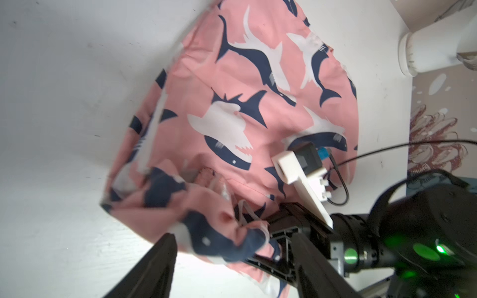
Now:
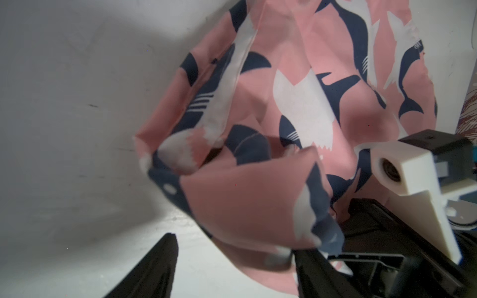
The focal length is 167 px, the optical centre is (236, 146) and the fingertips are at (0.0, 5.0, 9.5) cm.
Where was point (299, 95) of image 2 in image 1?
[213, 119]
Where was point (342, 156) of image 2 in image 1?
[266, 149]
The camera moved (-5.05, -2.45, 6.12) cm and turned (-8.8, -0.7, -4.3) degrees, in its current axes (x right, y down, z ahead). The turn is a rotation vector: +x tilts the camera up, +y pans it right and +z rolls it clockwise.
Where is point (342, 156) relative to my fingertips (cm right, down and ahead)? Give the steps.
Same point in image 1: (266, 149)
Lens distortion: small
With the camera's turn undone = (266, 149) rotated by (8.8, 0.7, 4.3) degrees = (269, 126)
Parallax in x = 269 - 342 = -73 px
Pixels from centre = 269 - 236 = 33 px
Depth = (focal length * move right - pixels from centre * move ahead) / parallax = (167 * (-5.05) - 33 * 6.12) / (-73) = (-843.35 - 201.96) / (-73) = -1045.31 / (-73) = 14.3 cm
Right of the camera = (x - centre x) * depth / focal length = (342 - 236) * 14.3 / 167 = 9.1 cm
Down from the camera = (y - centre y) * depth / focal length = (156 - 146) * 14.3 / 167 = 0.9 cm
From the fingertips = (right, down, depth) - fingertips = (9.1, 0.9, 14.3) - (0.0, 5.0, 9.5) = (9.1, -4.1, 4.8) cm
Is that point where the fingertips would close? no
